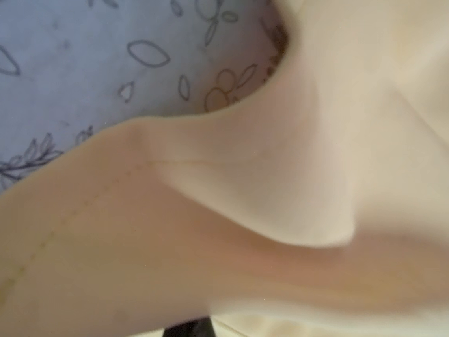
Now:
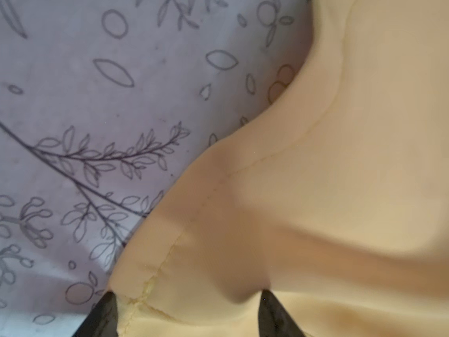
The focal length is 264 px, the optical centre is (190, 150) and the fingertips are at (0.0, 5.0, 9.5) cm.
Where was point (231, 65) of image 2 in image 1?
[161, 62]
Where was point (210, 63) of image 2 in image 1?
[133, 55]
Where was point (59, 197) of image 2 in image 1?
out of view
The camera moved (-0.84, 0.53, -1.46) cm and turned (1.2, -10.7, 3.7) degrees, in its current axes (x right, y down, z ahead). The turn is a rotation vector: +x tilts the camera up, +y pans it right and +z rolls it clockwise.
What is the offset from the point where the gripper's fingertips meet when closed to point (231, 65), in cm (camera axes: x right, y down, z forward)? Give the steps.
In image 1: (161, 62)
Lens distortion: small
With the camera's turn undone = (161, 62) rotated by (-1.2, 10.7, -3.7) degrees = (205, 69)
Disparity in x = 205 - 231 = -26 px
Pixels from centre = 205 - 190 = 15 px
Depth = (focal length × move right - pixels from centre × move ahead) / disparity = (264 × (-0.84) - 15 × (-1.46)) / (-26) = (-221.76 - (-21.9)) / (-26) = -199.86 / (-26) = 7.7 cm
Right of the camera ≈ 1.2 cm
Down from the camera ≈ -2.3 cm
Offset = (right, down, depth) - fingertips = (1.2, -2.3, 7.7) - (0.0, 5.0, 9.5) = (1.2, -7.3, -1.8) cm
Between the fingers? no
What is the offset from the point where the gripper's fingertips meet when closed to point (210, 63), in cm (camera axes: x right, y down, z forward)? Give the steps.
In image 1: (133, 55)
Lens distortion: small
With the camera's turn undone = (133, 55) rotated by (-1.2, 10.7, -3.7) degrees = (178, 66)
Disparity in x = 178 - 210 = -32 px
Pixels from centre = 178 - 190 = -12 px
Depth = (focal length × move right - pixels from centre × move ahead) / disparity = (264 × (-0.84) - (-12) × (-1.46)) / (-32) = (-221.76 - 17.52) / (-32) = -239.28 / (-32) = 7.5 cm
Right of the camera ≈ 0.6 cm
Down from the camera ≈ -2.3 cm
Offset = (right, down, depth) - fingertips = (0.6, -2.3, 7.5) - (0.0, 5.0, 9.5) = (0.6, -7.3, -2.0) cm
Between the fingers? no
